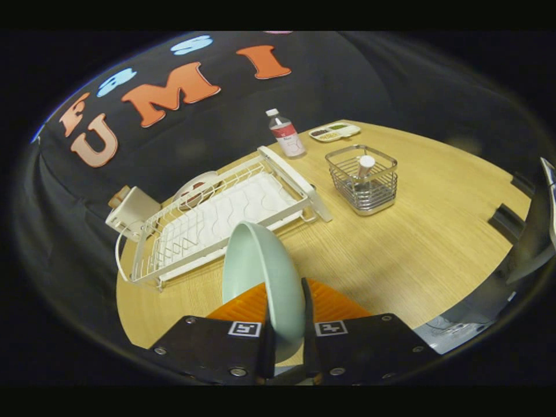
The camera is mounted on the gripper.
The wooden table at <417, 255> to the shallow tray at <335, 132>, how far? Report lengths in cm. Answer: 50 centimeters
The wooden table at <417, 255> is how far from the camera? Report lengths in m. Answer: 0.22 meters
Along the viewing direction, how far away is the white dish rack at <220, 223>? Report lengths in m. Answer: 0.44 meters
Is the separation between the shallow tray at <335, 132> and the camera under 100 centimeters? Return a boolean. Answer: True
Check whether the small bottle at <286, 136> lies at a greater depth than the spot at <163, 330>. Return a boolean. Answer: True
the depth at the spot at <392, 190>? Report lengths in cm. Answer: 28 centimeters
